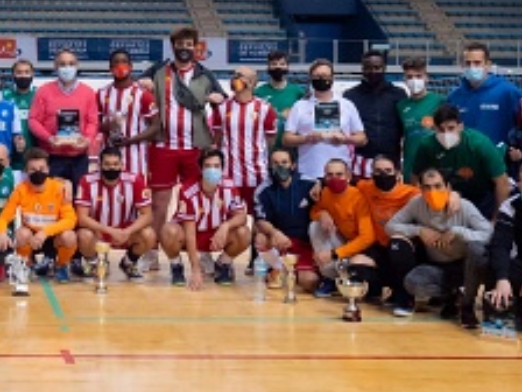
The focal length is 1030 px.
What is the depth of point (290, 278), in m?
7.55
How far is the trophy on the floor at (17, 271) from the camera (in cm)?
764.1
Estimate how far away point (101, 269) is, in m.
7.83
